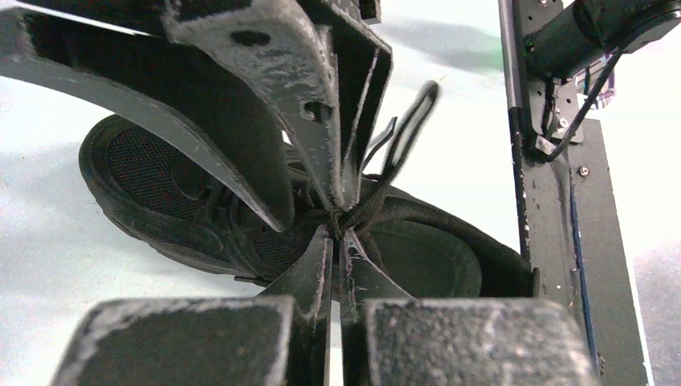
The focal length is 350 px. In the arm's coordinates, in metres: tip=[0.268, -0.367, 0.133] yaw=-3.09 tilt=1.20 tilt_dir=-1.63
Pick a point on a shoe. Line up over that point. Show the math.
Shoe: pixel (161, 199)
Where the gripper would land: (298, 263)
Gap right in the image ≈ -0.085 m
Gap up in the image ≈ 0.026 m
Image right, in the arm's axes = (cos(yaw), sin(yaw)) = (cos(-3.09), sin(-3.09)) = (-0.999, -0.052)
Image up, in the arm's axes = (-sin(yaw), cos(yaw)) = (0.052, -0.999)
Move = gap right × image right + gap up × image up = -0.085 × (-0.999, -0.052) + 0.026 × (0.052, -0.999) = (0.086, -0.022) m
New position = tip + move = (0.268, -0.367) + (0.086, -0.022) = (0.354, -0.389) m
Distance to move = √(0.086² + (-0.022)²) = 0.089 m
Lined up before moving (within 0.02 m)? 0.089 ≥ 0.02, so no
